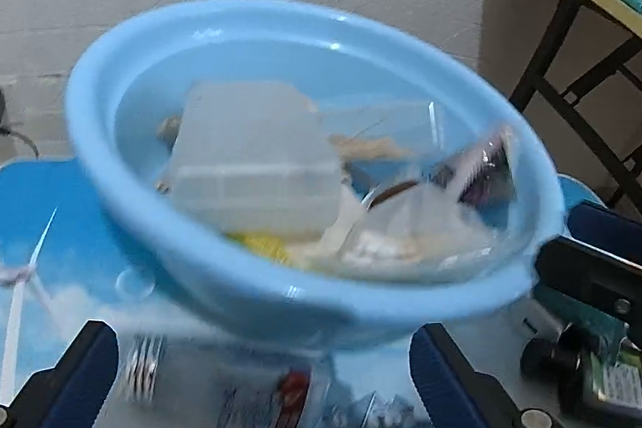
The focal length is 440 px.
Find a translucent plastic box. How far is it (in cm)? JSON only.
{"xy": [252, 160], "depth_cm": 15.1}
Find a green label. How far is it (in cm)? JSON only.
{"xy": [604, 375], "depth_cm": 19.5}
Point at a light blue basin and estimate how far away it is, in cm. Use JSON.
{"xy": [331, 303], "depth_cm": 12.1}
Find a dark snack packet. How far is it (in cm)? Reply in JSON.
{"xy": [482, 167], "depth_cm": 18.4}
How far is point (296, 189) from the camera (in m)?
0.153
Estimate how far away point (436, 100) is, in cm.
28.0
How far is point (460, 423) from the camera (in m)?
0.078
